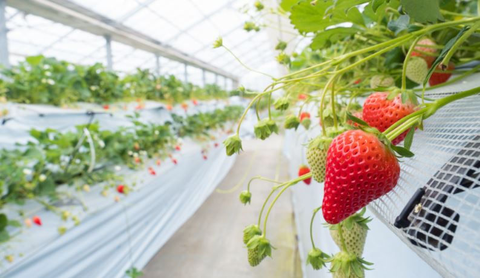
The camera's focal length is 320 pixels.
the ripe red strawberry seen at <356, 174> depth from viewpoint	15.8 cm
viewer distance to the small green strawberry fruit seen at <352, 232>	21.3 cm
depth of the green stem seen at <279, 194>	19.9 cm
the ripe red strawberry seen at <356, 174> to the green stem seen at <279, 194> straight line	5.5 cm
